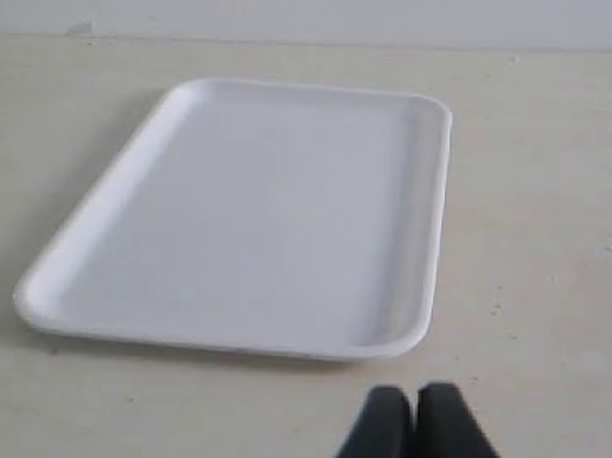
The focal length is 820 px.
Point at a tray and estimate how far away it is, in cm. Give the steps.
Position in the image: (265, 218)
Edge pixels: (82, 201), (439, 233)
Apparent size = sqrt((439 - 82)^2 + (233 - 201)^2) = 358 px
True size: about 19.8 cm
Depth = focal length * true size / apparent size = 820 * 19.8 / 358 = 45.4 cm
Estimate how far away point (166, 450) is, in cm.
33.1
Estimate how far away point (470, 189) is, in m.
0.51
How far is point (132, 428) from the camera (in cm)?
33.8
